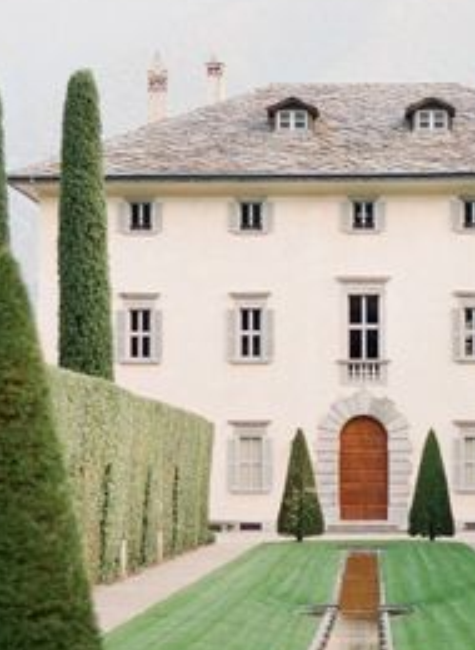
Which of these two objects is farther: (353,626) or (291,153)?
(291,153)

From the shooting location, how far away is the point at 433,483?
144 feet

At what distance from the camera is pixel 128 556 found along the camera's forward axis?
29.5 meters

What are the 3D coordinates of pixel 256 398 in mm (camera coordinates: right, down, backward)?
(487, 1901, -48088)

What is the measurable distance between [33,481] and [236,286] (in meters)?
37.2

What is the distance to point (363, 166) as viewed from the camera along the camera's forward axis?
4770 cm

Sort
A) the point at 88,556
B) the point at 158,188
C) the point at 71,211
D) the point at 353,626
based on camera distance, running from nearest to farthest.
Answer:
the point at 353,626 < the point at 88,556 < the point at 71,211 < the point at 158,188

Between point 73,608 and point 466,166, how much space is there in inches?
1479

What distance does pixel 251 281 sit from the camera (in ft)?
158

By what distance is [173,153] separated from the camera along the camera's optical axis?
4844 cm

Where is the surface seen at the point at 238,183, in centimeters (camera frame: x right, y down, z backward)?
(3, -361, -4758)

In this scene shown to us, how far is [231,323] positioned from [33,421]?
122 ft

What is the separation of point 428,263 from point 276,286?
3984mm

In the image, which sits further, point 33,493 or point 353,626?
point 353,626

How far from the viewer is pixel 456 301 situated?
1884 inches

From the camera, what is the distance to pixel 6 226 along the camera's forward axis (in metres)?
37.3

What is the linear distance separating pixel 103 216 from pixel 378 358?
1211 centimetres

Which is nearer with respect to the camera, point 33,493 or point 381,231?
point 33,493

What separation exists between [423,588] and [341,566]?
5.81m

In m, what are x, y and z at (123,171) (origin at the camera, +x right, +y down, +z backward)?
(-2.89, -3.92, -47.54)

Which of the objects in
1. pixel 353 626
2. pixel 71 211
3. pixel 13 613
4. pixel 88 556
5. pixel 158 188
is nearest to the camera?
pixel 13 613

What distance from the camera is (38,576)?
35.4 feet

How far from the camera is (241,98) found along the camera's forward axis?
171ft
